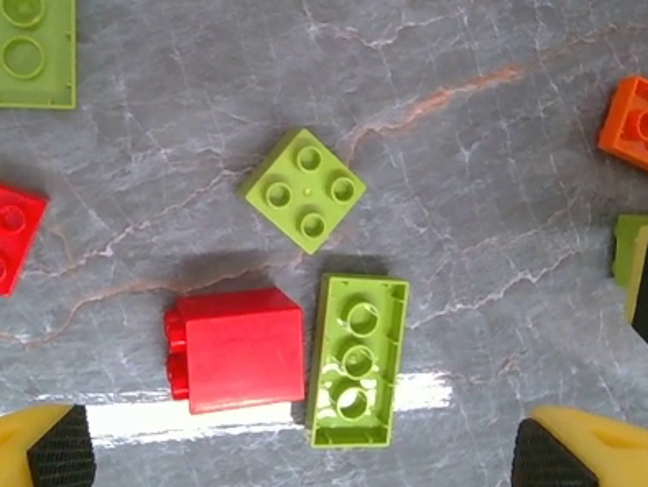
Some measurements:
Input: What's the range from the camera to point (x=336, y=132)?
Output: 0.241 m
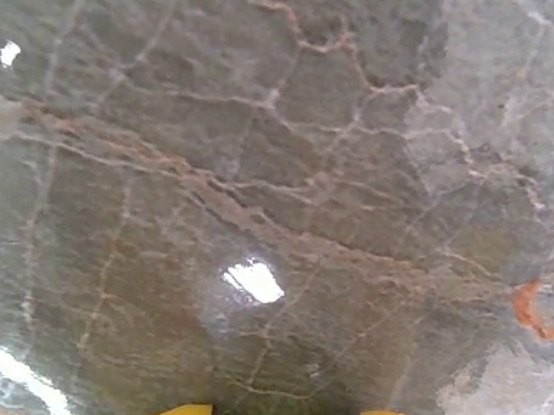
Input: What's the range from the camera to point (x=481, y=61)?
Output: 0.065 m
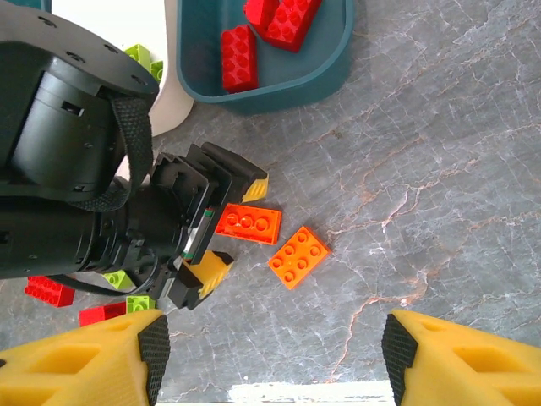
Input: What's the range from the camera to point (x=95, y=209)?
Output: 0.166 m
